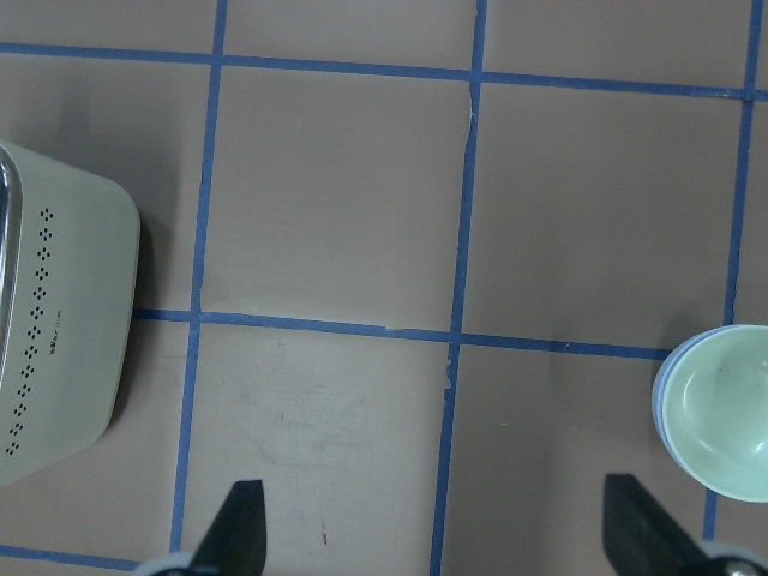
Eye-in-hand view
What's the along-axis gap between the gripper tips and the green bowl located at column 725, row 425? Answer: around 317 millimetres
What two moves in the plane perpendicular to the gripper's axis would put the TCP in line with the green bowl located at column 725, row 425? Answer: 280 millimetres right and 96 millimetres down
